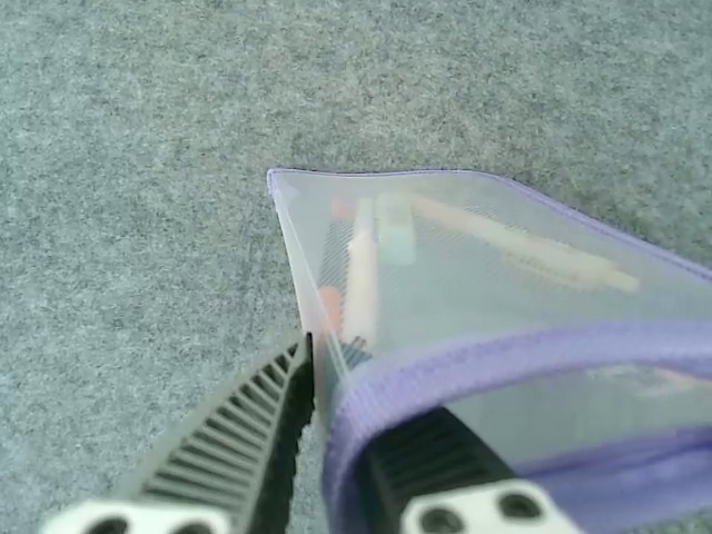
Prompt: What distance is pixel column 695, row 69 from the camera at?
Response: 31.1 cm

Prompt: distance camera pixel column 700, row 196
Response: 29.6 cm

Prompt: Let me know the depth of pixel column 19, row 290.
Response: 27.9 cm

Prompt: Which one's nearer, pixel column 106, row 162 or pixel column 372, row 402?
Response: Pixel column 372, row 402

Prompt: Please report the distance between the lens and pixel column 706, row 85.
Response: 31.0 cm

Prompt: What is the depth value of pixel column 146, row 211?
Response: 28.8 cm

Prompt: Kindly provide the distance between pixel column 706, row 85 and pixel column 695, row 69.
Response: 1.2 cm

